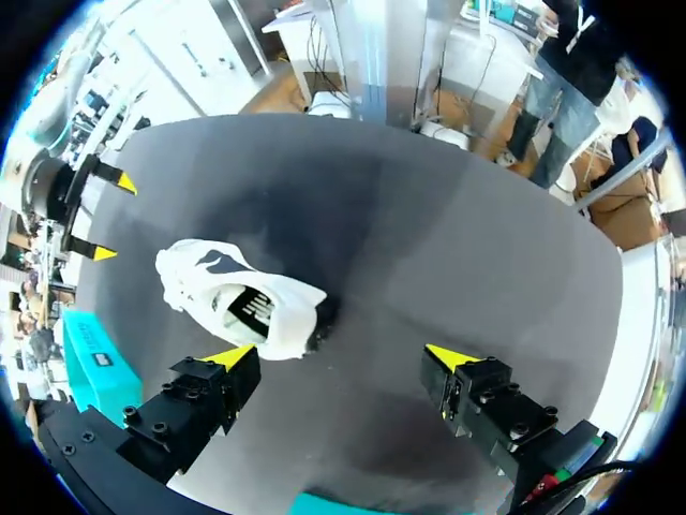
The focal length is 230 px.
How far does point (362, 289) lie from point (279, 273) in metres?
0.117

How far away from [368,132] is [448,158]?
0.454 ft

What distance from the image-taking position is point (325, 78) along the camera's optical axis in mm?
902

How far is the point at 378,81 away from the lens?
0.467 m

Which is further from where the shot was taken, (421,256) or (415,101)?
(415,101)

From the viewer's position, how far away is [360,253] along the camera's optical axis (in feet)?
0.975

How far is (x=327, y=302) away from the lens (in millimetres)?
291

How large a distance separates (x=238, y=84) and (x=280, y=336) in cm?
225.6

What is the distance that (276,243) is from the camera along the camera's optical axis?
31.6cm

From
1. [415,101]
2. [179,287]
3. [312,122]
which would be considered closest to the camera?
[179,287]

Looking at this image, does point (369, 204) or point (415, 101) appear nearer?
point (369, 204)

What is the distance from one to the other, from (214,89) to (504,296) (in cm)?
210.7

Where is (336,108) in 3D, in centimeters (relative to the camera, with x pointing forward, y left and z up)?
(86.2, 2.4, 69.6)

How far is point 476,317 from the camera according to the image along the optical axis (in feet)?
0.856

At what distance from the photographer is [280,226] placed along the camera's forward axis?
32.0 cm

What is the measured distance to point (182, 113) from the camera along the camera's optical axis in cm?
99.0

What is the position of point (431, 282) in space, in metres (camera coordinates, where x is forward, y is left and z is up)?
(0.278, -0.117, -0.026)

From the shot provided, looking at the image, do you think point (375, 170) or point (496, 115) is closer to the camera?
point (375, 170)

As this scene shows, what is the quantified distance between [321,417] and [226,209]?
0.355m

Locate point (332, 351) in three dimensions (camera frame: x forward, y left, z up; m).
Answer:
(0.279, 0.011, -0.115)

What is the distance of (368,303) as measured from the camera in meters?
0.285

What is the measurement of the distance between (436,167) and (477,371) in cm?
32.1

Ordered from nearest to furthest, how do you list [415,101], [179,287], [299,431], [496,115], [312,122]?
[179,287] < [299,431] < [312,122] < [415,101] < [496,115]
